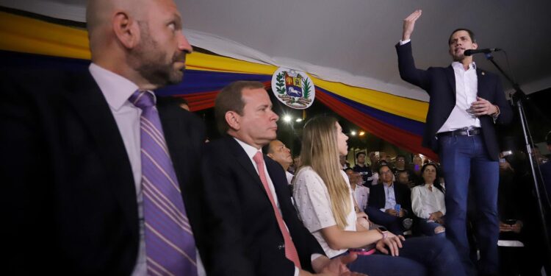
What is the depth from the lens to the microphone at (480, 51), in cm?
200.0
